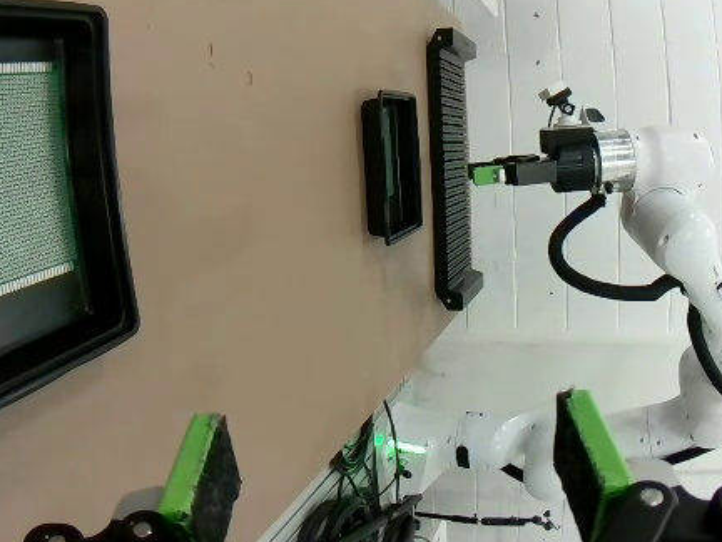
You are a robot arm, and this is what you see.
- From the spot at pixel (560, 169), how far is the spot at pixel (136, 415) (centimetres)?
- 59.9 cm.
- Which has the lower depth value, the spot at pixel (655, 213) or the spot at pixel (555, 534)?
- The spot at pixel (655, 213).
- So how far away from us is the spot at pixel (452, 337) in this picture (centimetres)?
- 229.2 cm.
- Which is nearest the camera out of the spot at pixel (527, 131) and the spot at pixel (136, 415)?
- The spot at pixel (136, 415).
